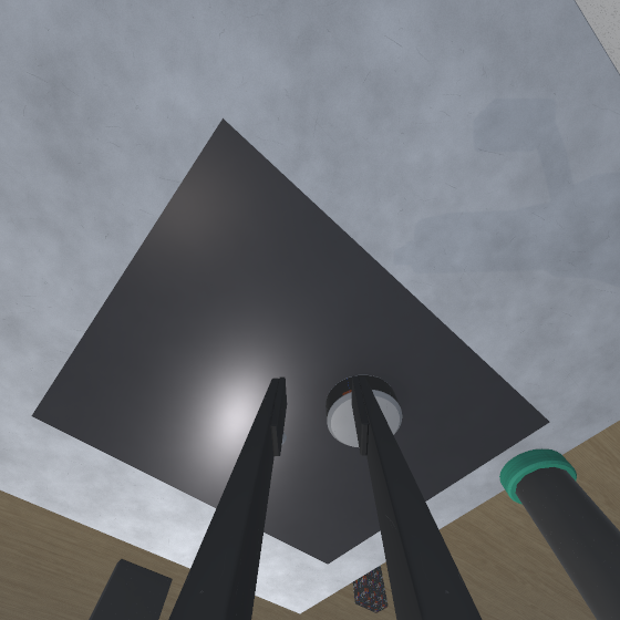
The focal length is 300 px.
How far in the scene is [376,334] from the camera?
328 mm

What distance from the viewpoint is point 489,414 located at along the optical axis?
1.231 ft

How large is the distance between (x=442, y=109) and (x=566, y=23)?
9.9 cm

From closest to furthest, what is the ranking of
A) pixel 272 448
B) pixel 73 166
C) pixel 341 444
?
pixel 272 448 → pixel 73 166 → pixel 341 444

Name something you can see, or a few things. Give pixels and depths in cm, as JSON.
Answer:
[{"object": "can", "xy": [343, 412], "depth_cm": 32.7}]

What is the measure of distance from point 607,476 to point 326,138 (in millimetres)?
2636

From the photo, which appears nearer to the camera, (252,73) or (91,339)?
(252,73)

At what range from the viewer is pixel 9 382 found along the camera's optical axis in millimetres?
352

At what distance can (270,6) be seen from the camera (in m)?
0.218

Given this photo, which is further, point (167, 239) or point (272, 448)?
point (167, 239)

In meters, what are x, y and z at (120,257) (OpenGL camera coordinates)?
(-0.186, 0.052, -0.293)

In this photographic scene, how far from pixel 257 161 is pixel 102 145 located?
5.18 inches

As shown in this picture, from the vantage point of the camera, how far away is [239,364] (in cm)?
34.3

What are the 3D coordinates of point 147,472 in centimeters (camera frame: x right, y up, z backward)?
(-22.5, -22.5, -41.4)

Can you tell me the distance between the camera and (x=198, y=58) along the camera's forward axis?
0.754ft

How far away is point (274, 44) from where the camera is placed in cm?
22.7

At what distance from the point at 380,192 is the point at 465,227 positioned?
0.294 feet

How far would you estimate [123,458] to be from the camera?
403 mm
